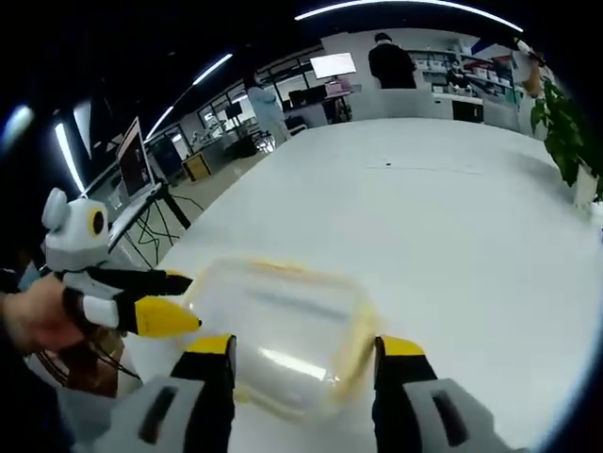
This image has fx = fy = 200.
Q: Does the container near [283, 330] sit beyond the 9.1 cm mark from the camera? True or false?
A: true
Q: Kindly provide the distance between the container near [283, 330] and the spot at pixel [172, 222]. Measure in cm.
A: 307 cm
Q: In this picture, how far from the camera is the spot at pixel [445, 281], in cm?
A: 17 cm
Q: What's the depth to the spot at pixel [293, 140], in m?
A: 0.88 m
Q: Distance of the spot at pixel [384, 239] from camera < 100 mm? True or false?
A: false
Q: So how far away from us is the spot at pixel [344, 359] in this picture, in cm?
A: 16 cm
